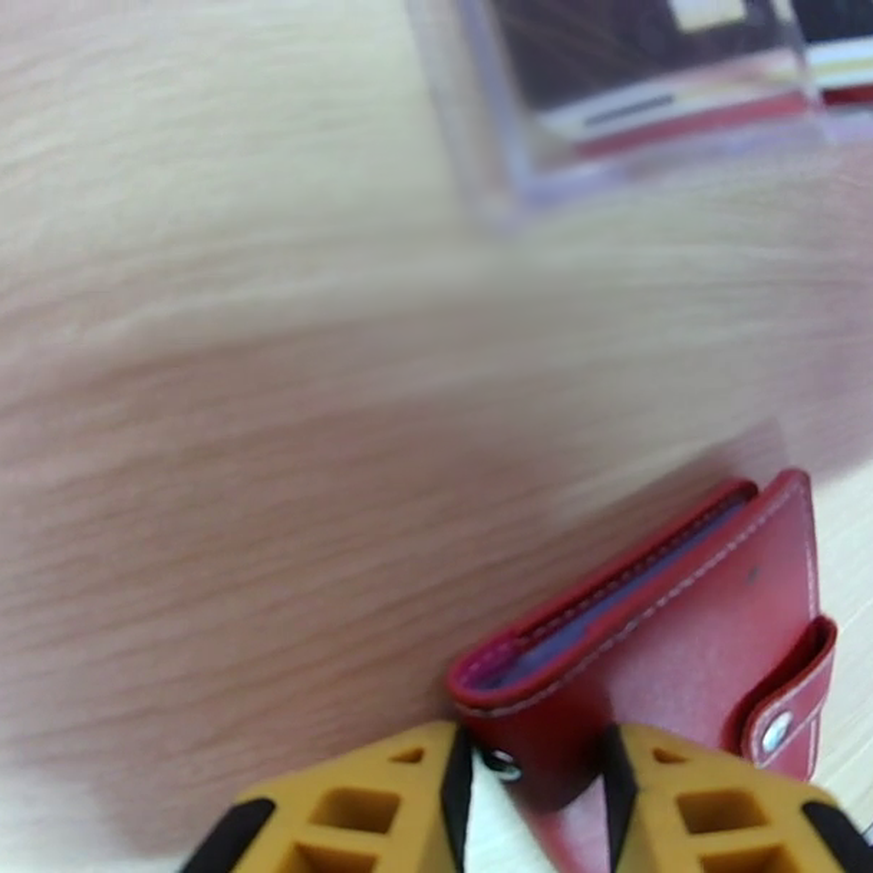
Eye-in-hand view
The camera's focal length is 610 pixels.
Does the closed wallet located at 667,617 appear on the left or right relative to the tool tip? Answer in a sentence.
I'd say right.

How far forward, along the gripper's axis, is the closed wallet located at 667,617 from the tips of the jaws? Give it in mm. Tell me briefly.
Roughly 11 millimeters.

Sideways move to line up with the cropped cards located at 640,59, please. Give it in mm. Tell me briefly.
12 millimeters to the right, approximately.

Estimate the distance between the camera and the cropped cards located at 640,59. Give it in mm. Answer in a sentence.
The depth is 62 millimeters.

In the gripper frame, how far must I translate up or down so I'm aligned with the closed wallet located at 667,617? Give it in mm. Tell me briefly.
Should be 18 millimeters up.

